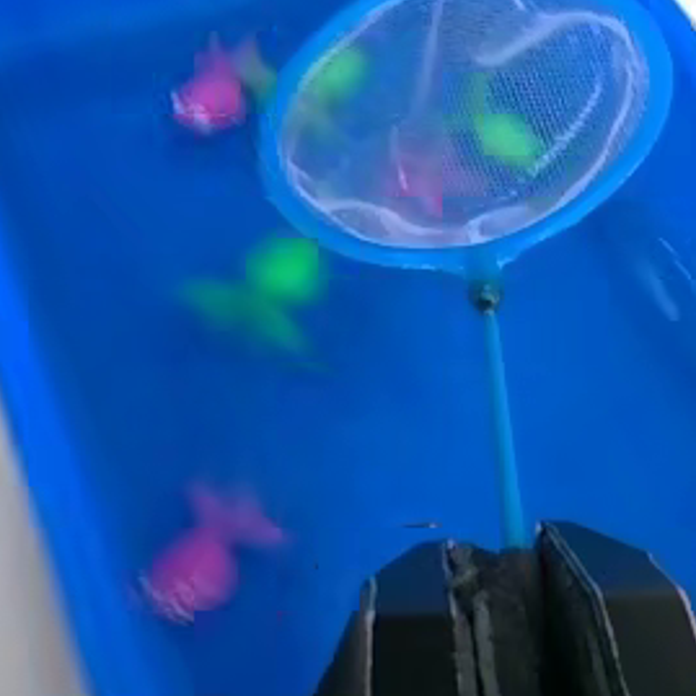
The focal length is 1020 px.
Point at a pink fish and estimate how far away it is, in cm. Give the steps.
Location: (192, 575)
Endpoints: (151, 604), (253, 497)
Span in pixels = √((253 − 151)² + (604 − 497)²) = 148 px
Real span ≈ 3.4 cm
Depth = focal length × real span ÷ span in pixels = 1020 × 3.4 ÷ 148 = 23.4 cm
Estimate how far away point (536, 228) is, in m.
0.17
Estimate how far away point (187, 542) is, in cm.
23.5
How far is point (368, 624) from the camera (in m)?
0.07
